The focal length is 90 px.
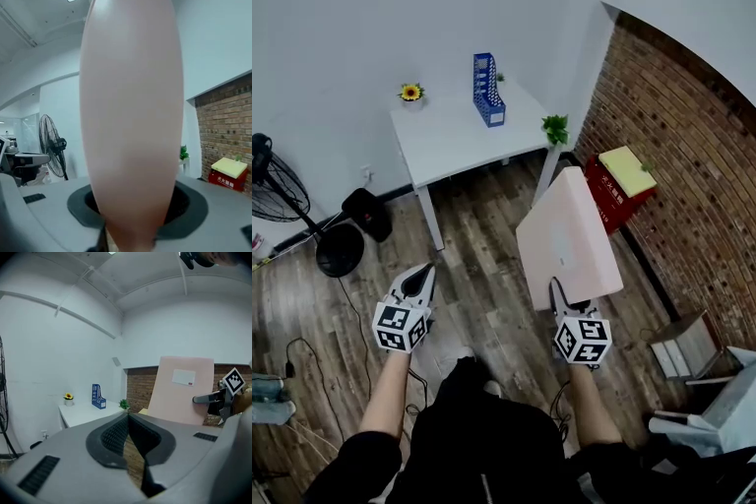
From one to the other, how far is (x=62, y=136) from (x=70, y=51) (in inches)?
56.96

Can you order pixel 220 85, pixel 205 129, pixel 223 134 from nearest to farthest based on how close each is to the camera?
pixel 220 85
pixel 223 134
pixel 205 129

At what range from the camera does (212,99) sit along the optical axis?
80.7 centimetres

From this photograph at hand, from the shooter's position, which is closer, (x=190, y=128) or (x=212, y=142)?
(x=212, y=142)

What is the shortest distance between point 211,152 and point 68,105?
6.938 feet

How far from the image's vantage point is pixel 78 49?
127.6cm

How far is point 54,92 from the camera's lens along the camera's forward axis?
4.224 ft

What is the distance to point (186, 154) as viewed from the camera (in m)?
0.727

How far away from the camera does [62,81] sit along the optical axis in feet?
4.213

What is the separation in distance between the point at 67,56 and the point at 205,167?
2.874m

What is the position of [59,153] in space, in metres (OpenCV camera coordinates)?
(-0.812, 0.325, 0.988)

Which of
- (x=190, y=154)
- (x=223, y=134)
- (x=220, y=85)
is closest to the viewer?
(x=220, y=85)

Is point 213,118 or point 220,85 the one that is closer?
point 220,85

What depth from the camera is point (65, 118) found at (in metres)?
1.282

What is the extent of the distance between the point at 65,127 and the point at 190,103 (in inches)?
74.36

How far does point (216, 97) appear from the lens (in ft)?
2.454

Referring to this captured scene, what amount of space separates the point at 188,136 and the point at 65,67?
7.243ft

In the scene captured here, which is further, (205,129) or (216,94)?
(205,129)

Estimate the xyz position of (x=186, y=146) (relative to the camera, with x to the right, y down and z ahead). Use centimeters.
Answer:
(88.1, 29.8, 116.4)

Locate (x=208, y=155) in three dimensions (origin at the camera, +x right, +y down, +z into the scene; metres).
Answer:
(1.127, 0.418, 0.946)

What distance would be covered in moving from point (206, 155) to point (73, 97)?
2.116 m

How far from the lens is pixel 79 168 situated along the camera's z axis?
1.273m

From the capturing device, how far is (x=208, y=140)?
955 mm
